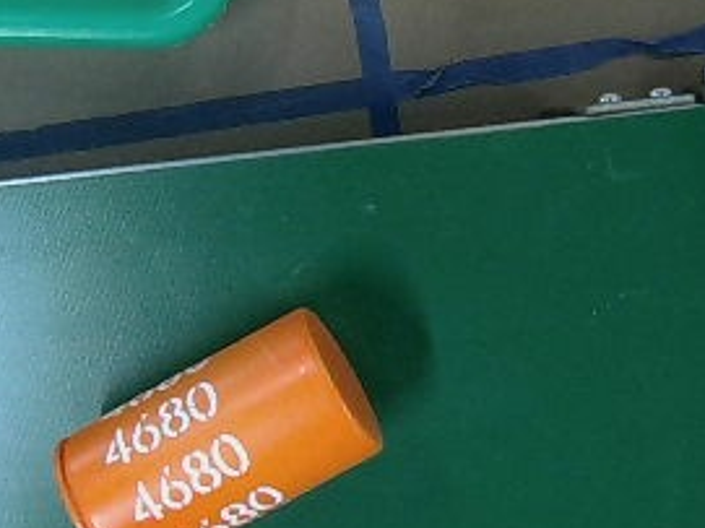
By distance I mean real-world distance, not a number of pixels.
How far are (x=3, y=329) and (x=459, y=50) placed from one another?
6.78 inches

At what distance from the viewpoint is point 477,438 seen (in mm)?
357

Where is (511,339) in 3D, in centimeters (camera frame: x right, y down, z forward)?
(4.7, 2.2, 35.2)

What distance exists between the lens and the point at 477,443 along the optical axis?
14.07 inches

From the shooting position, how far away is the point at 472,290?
0.35 m

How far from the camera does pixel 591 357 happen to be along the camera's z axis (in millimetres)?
352

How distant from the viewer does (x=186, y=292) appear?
0.35 meters

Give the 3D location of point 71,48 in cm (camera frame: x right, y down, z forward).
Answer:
(-8.8, -6.7, 38.9)

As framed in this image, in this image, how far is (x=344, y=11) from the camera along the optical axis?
1.341ft

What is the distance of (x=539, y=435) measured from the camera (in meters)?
0.36

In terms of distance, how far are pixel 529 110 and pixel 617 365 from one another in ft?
0.34

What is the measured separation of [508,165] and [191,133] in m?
0.12

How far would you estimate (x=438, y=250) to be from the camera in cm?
34.9

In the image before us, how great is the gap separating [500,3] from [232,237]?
128 millimetres

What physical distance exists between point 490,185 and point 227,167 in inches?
2.94

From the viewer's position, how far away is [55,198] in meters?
0.35

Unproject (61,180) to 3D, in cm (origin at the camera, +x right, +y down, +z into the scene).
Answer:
(-8.2, -2.3, 34.9)

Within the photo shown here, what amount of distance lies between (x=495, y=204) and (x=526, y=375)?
5.2 cm
